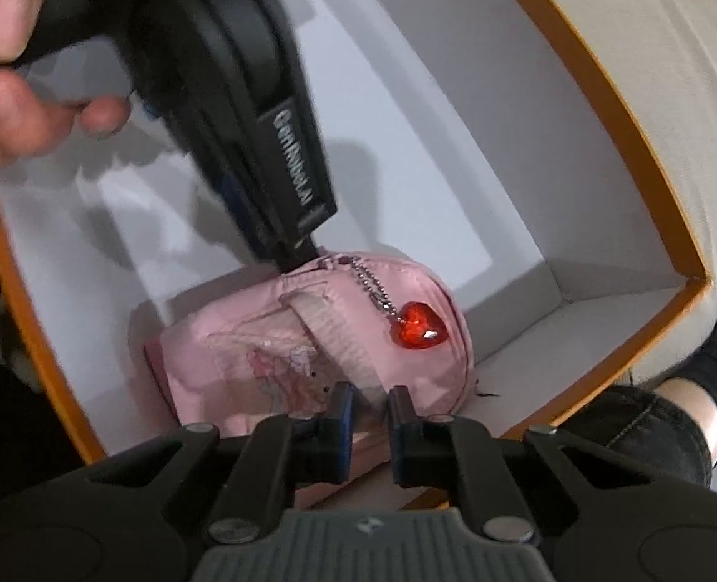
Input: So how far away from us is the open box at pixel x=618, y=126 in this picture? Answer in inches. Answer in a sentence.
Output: From the viewpoint of this photo, the open box at pixel x=618, y=126 is 6in away.
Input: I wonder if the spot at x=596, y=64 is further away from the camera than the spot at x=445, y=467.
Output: Yes.
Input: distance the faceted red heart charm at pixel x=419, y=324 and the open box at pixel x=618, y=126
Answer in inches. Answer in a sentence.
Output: The actual distance between the faceted red heart charm at pixel x=419, y=324 and the open box at pixel x=618, y=126 is close to 4in.
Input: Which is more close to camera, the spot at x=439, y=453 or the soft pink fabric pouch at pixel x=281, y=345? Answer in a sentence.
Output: From the camera's viewpoint, the closer of the spot at x=439, y=453 and the soft pink fabric pouch at pixel x=281, y=345 is the spot at x=439, y=453.
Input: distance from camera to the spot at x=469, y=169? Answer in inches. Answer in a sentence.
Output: The estimated depth of the spot at x=469, y=169 from the camera is 9in.
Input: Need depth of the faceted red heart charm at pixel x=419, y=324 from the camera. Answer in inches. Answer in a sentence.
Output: The range from the camera to the faceted red heart charm at pixel x=419, y=324 is 6in.
